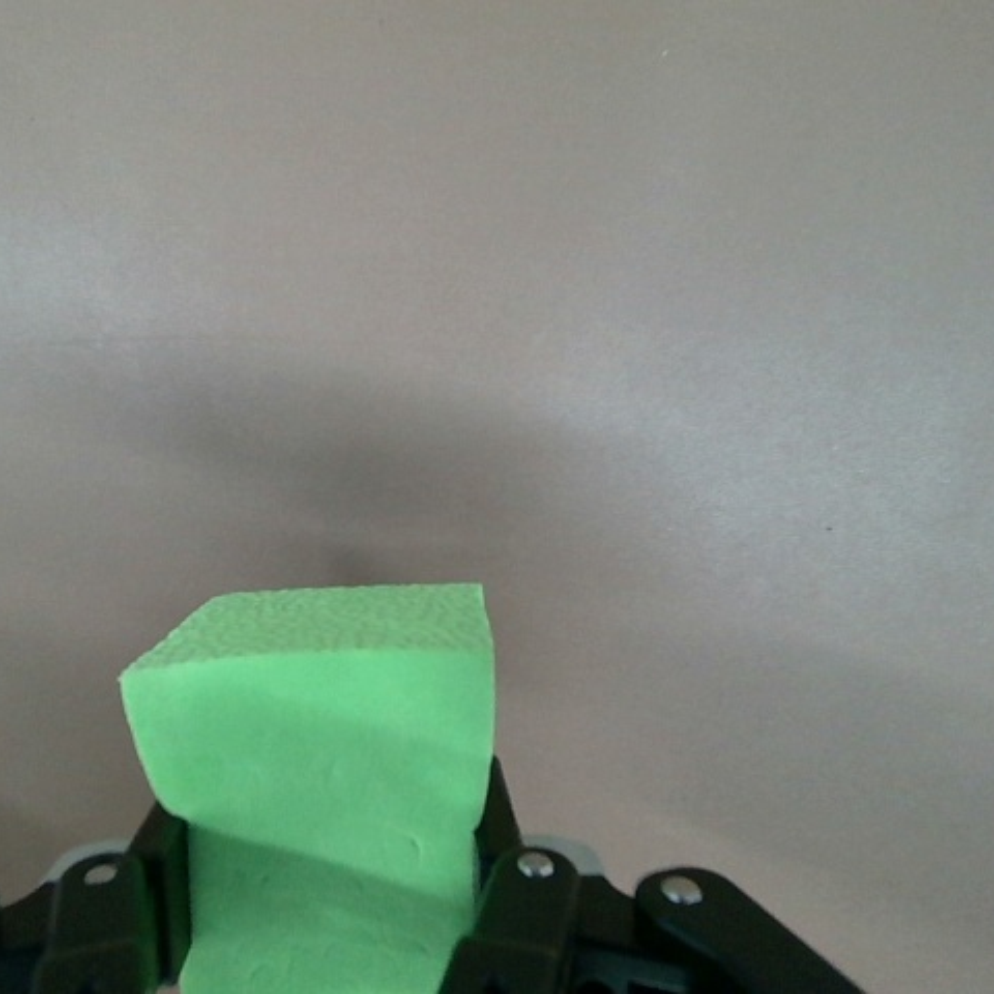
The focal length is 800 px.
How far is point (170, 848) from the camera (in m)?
0.12
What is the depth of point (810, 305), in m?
0.28
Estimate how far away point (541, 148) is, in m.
0.29
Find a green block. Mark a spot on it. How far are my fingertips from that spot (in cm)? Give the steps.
Where the fingertips would meet: pixel (339, 792), depth ≈ 16.4 cm
Green block: pixel (311, 725), depth ≈ 12.6 cm
Ahead = object depth - fingertip depth = 12.6 - 16.4 = -3.8 cm
Right of the fingertips ≈ -0.2 cm
Down from the fingertips ≈ -2.4 cm
Straight-line distance = √(ahead² + right² + down²) = √((-3.8)² + (-0.2)² + (-2.4)²) = 4.5 cm
